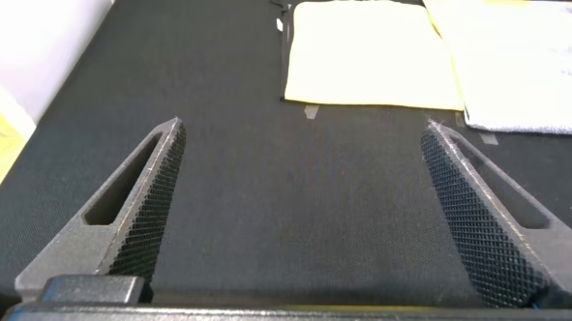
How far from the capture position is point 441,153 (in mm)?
109

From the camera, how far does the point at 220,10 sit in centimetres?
61.3

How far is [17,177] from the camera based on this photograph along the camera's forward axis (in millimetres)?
338

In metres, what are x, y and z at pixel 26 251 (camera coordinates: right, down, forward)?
(-0.248, 0.088, 0.285)

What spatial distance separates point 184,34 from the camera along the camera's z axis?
549 mm

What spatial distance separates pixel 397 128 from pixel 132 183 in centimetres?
39.0

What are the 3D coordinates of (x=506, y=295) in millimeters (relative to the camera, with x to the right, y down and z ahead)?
(55, 34, 79)

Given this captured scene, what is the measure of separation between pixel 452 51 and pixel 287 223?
1.354 feet

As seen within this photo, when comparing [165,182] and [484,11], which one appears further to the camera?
[484,11]

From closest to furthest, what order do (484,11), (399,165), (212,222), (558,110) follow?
1. (212,222)
2. (399,165)
3. (558,110)
4. (484,11)

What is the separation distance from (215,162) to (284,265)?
0.146 metres

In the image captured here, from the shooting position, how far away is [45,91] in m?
0.416

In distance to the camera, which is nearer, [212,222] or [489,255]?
[489,255]

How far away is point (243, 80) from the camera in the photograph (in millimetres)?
475

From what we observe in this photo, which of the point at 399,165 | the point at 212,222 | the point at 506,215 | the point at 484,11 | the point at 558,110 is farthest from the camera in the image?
the point at 484,11

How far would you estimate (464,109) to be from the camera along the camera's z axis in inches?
17.62

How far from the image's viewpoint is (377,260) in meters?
0.305

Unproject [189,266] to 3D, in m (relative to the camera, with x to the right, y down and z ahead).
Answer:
(-0.091, 0.100, 0.289)

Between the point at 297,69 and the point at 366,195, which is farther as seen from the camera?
the point at 297,69

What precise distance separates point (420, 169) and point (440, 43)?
27.6cm

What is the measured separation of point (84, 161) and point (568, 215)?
55.0cm

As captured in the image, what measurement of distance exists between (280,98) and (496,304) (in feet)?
1.298

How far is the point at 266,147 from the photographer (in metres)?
0.390
